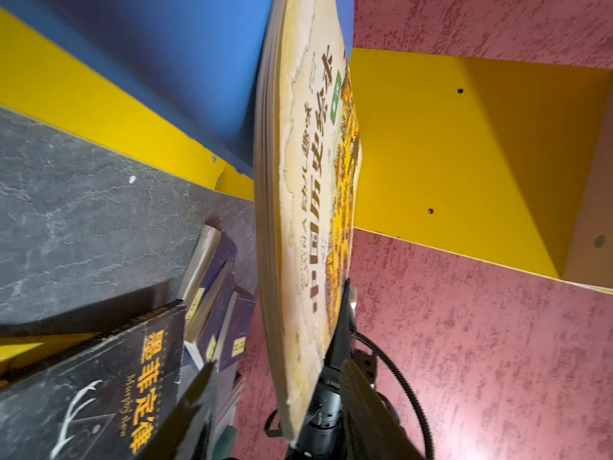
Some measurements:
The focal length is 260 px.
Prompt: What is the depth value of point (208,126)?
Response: 76 mm.

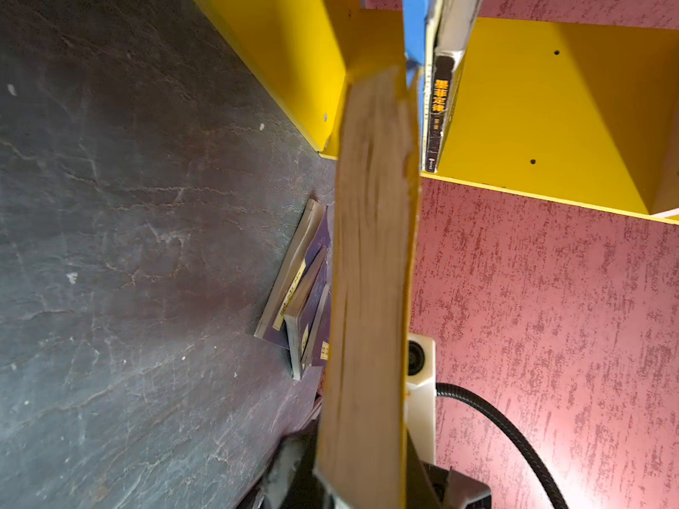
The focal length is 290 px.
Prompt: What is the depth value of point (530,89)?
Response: 334 mm.

